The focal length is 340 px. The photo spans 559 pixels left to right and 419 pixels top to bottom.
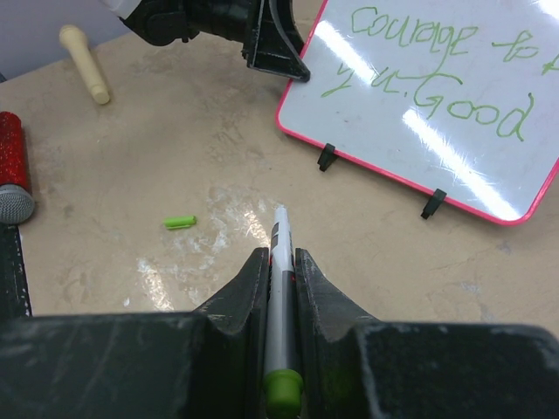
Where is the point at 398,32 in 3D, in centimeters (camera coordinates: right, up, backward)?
(14.3, 23.3, -43.5)

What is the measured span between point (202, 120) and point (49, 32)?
413 mm

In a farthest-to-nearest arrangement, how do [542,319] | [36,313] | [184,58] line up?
[184,58]
[36,313]
[542,319]

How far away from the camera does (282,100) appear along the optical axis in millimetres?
501

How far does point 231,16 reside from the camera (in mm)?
471

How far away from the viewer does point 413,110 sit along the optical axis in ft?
1.39

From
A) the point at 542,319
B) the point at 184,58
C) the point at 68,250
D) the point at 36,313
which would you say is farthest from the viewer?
the point at 184,58

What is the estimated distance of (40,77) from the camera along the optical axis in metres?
0.67

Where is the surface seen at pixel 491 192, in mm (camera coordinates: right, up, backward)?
(233, 26, -387)

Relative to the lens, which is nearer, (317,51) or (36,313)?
(36,313)

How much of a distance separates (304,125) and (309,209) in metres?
0.12

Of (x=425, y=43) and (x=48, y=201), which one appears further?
(x=48, y=201)

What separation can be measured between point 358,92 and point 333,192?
0.14 meters

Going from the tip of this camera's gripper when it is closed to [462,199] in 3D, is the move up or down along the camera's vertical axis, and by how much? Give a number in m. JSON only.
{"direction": "up", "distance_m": 0.036}

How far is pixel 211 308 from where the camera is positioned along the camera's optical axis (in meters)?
0.08

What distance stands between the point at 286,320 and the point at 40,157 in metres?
0.61

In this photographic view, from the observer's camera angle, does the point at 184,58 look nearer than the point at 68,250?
No

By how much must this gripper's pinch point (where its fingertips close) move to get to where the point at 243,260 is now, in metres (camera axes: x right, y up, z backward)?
(-0.052, -0.038, -0.273)

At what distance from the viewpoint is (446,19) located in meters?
0.41

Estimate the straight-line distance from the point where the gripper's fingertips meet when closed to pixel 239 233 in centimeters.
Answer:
29.9

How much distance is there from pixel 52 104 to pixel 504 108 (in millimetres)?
720

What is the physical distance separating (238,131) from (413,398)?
536 mm

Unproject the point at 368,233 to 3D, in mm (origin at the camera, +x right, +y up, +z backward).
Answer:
(101, -23, -426)

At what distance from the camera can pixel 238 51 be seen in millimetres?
650

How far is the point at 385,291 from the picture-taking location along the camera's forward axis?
0.39 metres

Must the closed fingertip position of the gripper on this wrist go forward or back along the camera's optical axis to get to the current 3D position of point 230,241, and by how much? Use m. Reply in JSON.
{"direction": "forward", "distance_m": 0.288}

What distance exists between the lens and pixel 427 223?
1.394ft
